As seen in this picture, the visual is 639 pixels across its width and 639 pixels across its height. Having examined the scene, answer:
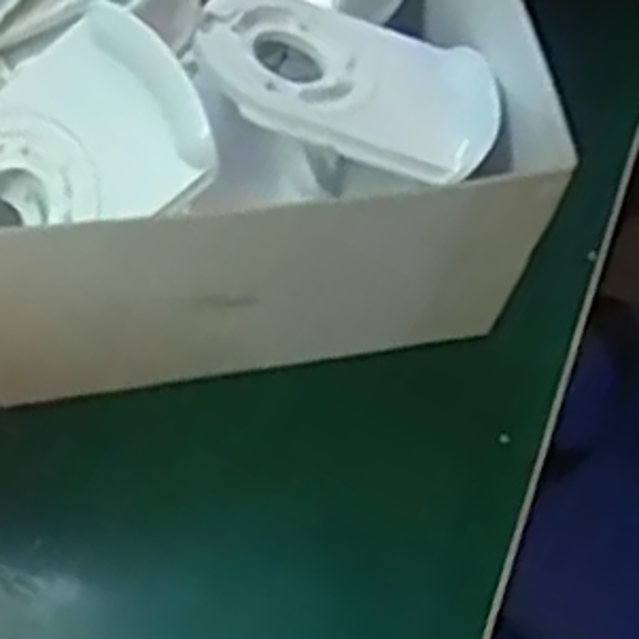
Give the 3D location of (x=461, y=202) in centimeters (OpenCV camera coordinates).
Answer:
(3.5, -2.9, 32.9)

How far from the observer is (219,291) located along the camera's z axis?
13.51 inches

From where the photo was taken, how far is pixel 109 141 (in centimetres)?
33.3

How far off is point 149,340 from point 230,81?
0.076 m

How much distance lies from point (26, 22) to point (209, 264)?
95 millimetres

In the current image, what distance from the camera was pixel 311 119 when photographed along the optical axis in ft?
1.118

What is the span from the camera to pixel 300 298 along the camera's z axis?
0.357 metres

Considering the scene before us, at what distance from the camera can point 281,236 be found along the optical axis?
0.323m

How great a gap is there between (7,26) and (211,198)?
84 millimetres

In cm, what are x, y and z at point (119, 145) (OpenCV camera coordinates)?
(-5.2, -4.5, 33.2)

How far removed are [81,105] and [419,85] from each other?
9.5cm

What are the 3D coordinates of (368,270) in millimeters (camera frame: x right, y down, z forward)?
(13, -13, 354)

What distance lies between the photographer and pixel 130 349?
0.366 metres

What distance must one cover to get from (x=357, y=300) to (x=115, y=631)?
4.48 inches

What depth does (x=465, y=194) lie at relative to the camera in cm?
32.6

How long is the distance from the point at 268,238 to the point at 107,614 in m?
0.112

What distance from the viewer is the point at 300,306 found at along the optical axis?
361 mm

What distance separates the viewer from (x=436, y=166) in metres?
0.348
